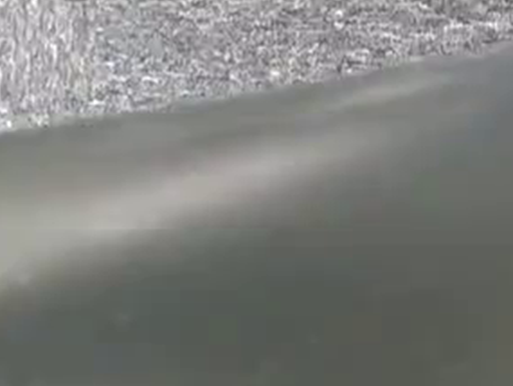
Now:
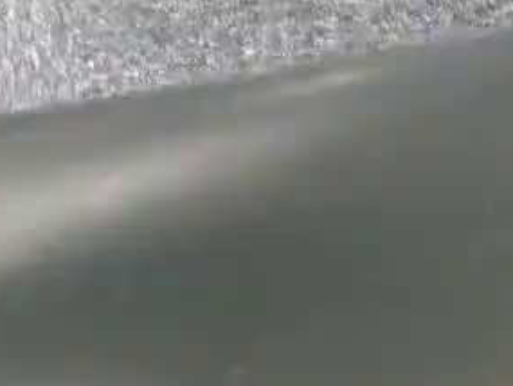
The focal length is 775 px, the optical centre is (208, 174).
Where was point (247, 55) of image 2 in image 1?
[272, 76]
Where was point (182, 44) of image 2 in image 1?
[207, 56]
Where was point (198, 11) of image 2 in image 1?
[227, 25]
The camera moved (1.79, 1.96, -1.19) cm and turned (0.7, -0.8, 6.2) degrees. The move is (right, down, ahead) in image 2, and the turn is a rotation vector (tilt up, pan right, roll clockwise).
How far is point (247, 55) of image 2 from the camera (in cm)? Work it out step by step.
Same point in image 1: (272, 76)
Lens distortion: small
Corrected for the turn = (272, 76) rotated by (-0.7, 0.8, -6.2) degrees = (272, 79)
Shift in x = 272 - 247 = 25 px
Pixels from centre = 272 - 208 = 64 px
Depth = (focal length × move right - pixels from centre × move ahead) / shift = (775 × 1.79 - 64 × (-1.19)) / 25 = (1387.25 - (-76.16)) / 25 = 1463.41 / 25 = 58.5 cm
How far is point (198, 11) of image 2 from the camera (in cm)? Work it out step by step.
Same point in image 1: (227, 25)
Lens distortion: small
Corrected for the turn = (227, 25) rotated by (-0.7, 0.8, -6.2) degrees = (222, 33)
Shift in x = 222 - 198 = 24 px
Pixels from centre = 222 - 208 = 14 px
Depth = (focal length × move right - pixels from centre × move ahead) / shift = (775 × 1.79 - 14 × (-1.19)) / 24 = (1387.25 - (-16.66)) / 24 = 1403.91 / 24 = 58.5 cm
